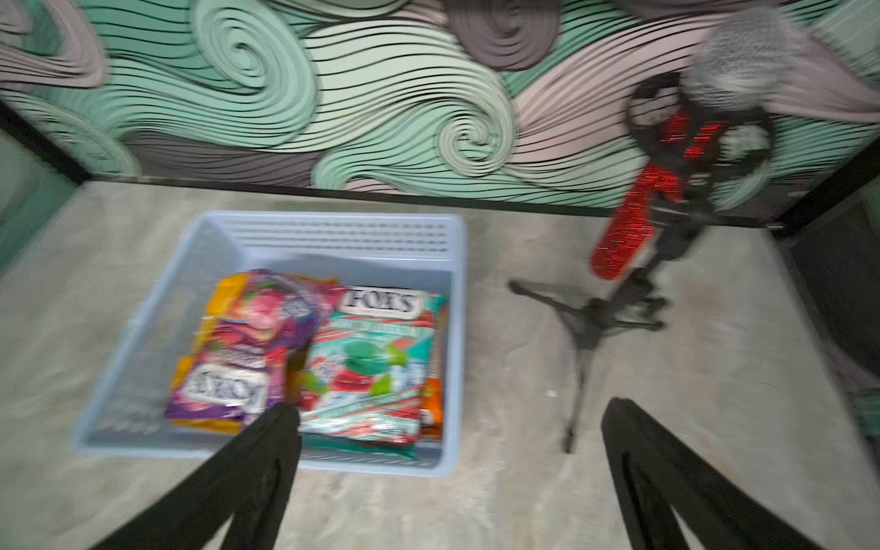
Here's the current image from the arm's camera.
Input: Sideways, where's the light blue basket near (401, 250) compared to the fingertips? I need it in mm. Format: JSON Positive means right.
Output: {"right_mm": -63}
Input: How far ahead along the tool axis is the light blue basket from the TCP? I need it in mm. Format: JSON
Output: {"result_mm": 342}
